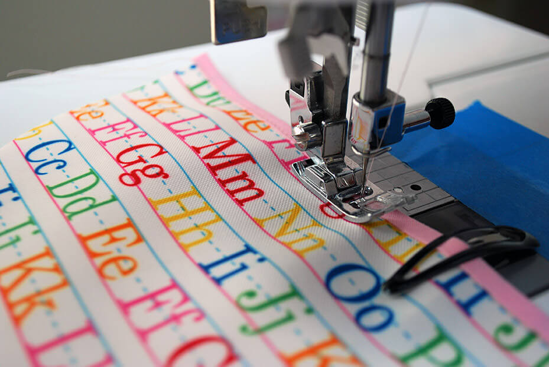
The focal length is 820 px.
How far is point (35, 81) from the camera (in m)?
0.354
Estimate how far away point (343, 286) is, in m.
0.233
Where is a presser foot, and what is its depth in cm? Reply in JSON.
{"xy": [349, 192], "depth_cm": 26.5}
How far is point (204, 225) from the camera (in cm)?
25.1
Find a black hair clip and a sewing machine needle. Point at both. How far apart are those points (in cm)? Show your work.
Black hair clip: at (478, 248), depth ≈ 23.7 cm
Sewing machine needle: at (364, 174), depth ≈ 25.7 cm
Gap in the image plane ≈ 3.8 cm
Depth gap = 25.7 - 23.7 = 2.0 cm
Distance = √(gap in the image plane² + depth gap²) = √(3.8² + 2.0²) = 4.3 cm
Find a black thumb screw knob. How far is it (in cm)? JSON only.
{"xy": [440, 112], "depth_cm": 26.8}
